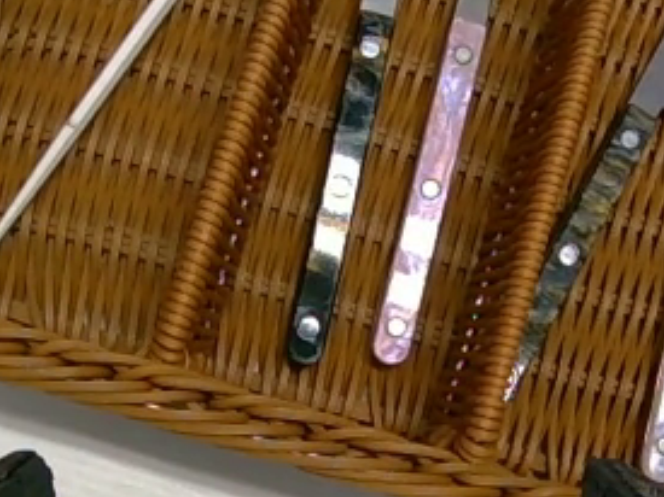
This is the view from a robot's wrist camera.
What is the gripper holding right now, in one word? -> Nothing
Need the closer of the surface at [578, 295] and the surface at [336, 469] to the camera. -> the surface at [336, 469]
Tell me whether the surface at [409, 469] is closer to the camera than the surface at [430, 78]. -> yep
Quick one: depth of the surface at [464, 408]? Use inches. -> 10.4 in
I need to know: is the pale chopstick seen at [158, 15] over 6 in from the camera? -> yep
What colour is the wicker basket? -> The wicker basket is golden brown.
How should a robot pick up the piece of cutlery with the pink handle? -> Grip it across the narrow sides of its handle and lift it straight up, clear of the basket's dividers.
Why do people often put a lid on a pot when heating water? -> A lid traps heat and steam, so the water boils sooner and uses less energy.
